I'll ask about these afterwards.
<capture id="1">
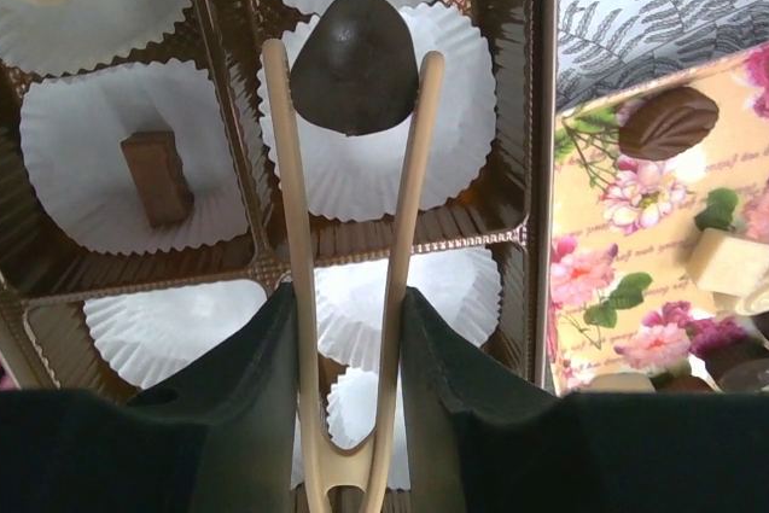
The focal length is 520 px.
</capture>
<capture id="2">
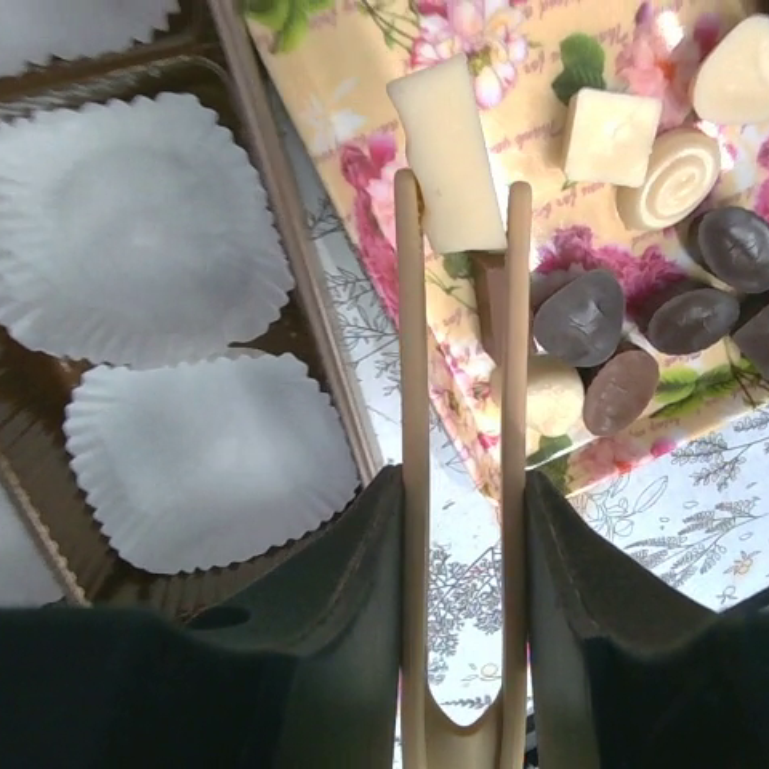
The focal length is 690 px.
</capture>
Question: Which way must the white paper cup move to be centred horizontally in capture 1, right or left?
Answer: right

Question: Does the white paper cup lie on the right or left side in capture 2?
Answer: left

